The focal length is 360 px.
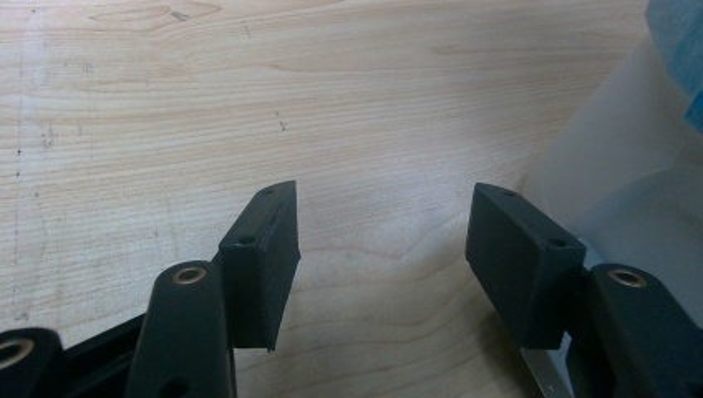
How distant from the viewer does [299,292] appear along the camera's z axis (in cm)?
12.4

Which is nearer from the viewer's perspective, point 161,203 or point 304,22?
point 161,203

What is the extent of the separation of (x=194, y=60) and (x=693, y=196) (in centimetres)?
19.0

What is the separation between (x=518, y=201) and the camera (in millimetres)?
92

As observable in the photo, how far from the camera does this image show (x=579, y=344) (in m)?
0.071

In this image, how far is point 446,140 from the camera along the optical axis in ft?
0.558

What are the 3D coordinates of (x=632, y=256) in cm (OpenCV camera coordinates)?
(8.4, 1.7, 10.7)

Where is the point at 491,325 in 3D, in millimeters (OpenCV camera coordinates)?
(50, 45, 128)

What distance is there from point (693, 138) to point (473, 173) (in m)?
0.086

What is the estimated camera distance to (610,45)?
235mm

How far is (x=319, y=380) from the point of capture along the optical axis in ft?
0.365

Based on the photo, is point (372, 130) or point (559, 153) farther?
point (372, 130)

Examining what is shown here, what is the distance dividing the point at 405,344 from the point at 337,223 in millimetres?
50

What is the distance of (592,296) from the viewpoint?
0.068m

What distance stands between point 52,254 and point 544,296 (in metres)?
0.146

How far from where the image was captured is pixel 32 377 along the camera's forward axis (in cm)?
4.9

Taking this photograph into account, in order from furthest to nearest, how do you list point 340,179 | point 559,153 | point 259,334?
point 340,179 > point 559,153 > point 259,334

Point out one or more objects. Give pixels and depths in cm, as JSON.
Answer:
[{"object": "bag", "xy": [630, 166], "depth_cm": 9.4}]
